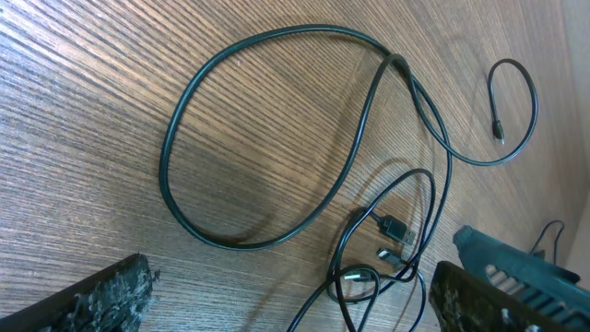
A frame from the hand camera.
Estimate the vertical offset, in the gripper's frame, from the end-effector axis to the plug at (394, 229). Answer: down by 2.9 inches
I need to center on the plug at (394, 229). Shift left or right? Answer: right
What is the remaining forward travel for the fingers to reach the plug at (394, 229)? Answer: 4.6 inches
